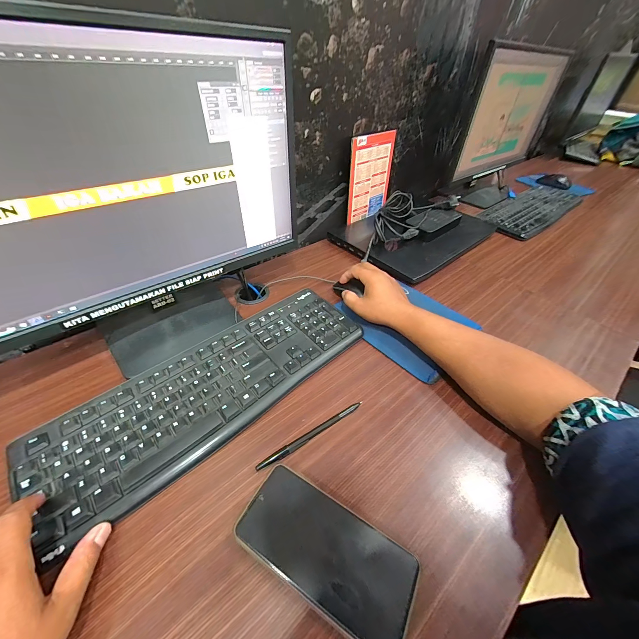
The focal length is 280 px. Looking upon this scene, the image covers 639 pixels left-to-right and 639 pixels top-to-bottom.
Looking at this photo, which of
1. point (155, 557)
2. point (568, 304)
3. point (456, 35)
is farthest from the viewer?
point (456, 35)

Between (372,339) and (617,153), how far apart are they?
1.955 meters

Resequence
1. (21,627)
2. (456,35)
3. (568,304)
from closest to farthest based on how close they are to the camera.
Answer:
(21,627), (568,304), (456,35)

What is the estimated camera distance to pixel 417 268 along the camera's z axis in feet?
1.938

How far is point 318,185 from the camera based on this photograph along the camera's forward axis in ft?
2.094

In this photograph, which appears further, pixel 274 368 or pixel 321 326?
pixel 321 326

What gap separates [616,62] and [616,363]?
226.0 cm

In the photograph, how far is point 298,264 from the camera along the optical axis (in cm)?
63.5

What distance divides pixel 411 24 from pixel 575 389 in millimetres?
722

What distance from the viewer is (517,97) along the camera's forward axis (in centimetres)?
72.6

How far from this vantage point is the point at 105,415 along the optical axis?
1.096 ft

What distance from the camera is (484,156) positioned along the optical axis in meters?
0.821

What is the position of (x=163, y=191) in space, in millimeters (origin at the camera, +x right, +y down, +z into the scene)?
(-195, -160, 347)

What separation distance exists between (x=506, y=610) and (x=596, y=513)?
0.114m

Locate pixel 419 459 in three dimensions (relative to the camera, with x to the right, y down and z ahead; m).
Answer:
(0.118, 0.166, 0.328)

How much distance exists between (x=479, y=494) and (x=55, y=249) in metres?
0.612

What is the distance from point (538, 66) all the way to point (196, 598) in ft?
4.442

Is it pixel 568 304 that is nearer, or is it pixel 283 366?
pixel 283 366

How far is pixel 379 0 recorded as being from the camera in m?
0.490

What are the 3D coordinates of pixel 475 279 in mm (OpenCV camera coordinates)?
(323, -83, 574)

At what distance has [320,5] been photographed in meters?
0.439

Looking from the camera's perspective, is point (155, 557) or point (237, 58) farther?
point (237, 58)

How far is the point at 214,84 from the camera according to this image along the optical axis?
0.327 metres
